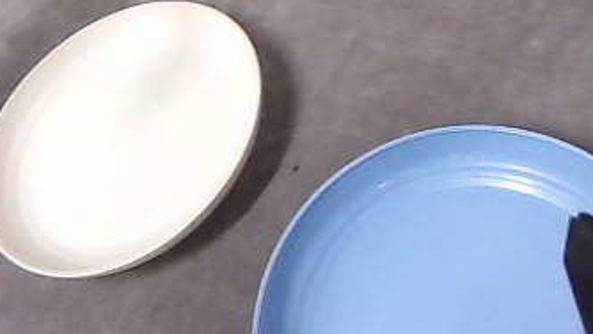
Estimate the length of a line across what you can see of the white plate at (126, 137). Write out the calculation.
Real size ≈ 19.6 cm
Edges: (5, 257), (237, 25)
Size in the image = √((237 − 5)² + (257 − 25)²) = 328 px
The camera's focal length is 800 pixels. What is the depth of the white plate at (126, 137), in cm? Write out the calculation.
Depth = focal length × real size / size in the image = 800 × 19.6 / 328 = 47.8 cm
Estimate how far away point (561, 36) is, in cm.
45.2
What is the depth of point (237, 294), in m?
0.430
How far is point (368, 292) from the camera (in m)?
0.395
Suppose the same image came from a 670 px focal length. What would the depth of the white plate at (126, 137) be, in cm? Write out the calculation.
Depth = focal length × real size / size in the image = 670 × 19.6 / 328 = 40.0 cm
